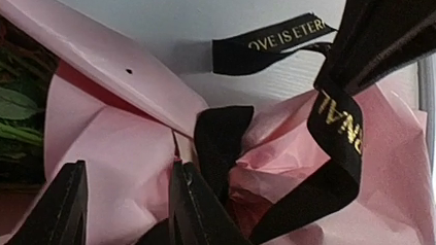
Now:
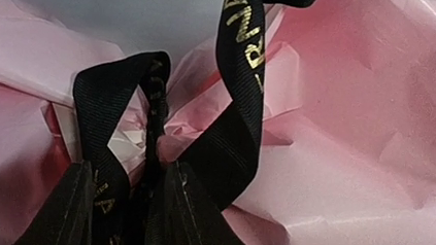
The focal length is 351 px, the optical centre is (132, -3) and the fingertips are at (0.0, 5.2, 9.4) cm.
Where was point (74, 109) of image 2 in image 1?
[193, 140]
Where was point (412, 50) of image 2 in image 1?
[396, 139]
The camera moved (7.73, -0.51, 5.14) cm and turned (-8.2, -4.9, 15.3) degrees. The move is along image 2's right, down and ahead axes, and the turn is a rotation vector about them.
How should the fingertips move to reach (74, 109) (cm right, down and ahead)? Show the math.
Match in image 1: (193, 140)
Lens distortion: noticeable, but triangulation still works here
Corrected for the turn = (193, 140) rotated by (8.2, 4.9, -15.3) degrees = (249, 63)
Shift in x = 249 − 74 = 175 px
Pixels from centre = 249 − 132 = 117 px
Depth = (focal length × move right − pixels from centre × move ahead) / shift = (351 × 7.73 − 117 × 5.14) / 175 = (2713.23 − 601.38) / 175 = 2111.85 / 175 = 12.1 cm
Right of the camera ≈ -2.1 cm
Down from the camera ≈ 4.0 cm
From the fingertips = (right, down, depth) − fingertips = (-2.1, 4.0, 12.1) − (0.0, 5.2, 9.4) = (-2.1, -1.2, 2.7) cm
Is that point where the fingertips would close? no
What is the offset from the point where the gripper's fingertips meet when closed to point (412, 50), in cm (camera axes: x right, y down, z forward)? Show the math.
Match in image 1: (396, 139)
Lens distortion: too large to triangulate
Depth by eye ≈ 11.2 cm
Right of the camera ≈ 11.6 cm
Down from the camera ≈ 2.2 cm
From the fingertips = (right, down, depth) − fingertips = (11.6, 2.2, 11.2) − (0.0, 5.2, 9.4) = (11.6, -3.0, 1.8) cm
Is that point where the fingertips would close? no
